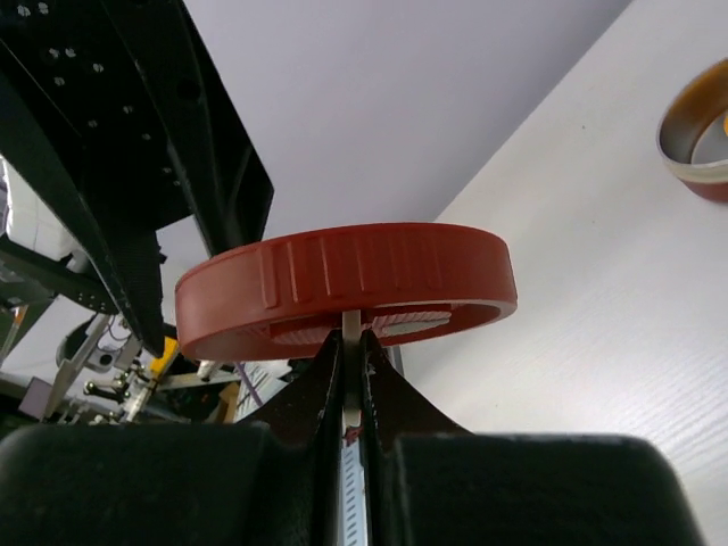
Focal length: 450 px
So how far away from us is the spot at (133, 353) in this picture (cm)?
93.0 cm

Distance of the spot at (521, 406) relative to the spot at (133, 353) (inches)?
32.1 in

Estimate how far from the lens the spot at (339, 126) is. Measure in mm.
719 mm

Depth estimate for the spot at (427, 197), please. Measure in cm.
79.5 cm

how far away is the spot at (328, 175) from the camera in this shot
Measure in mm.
767 mm

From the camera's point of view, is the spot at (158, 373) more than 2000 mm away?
Yes

